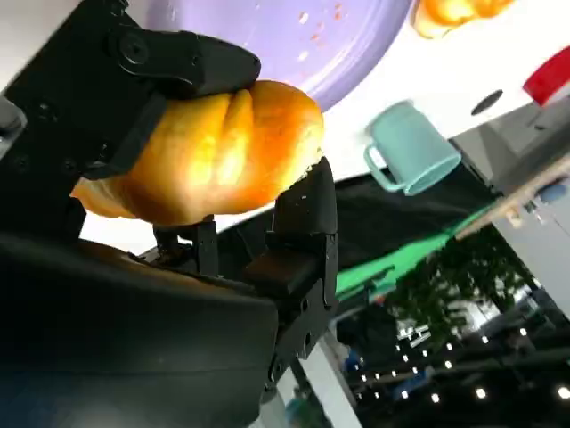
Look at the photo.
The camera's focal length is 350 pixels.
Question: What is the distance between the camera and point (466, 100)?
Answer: around 51.0 centimetres

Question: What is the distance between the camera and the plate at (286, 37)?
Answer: around 25.0 centimetres

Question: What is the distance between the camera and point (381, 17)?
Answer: around 26.3 centimetres

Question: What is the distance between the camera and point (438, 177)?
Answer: around 44.7 centimetres

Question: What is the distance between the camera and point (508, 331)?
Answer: around 383.7 centimetres

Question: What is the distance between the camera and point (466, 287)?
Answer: around 326.7 centimetres

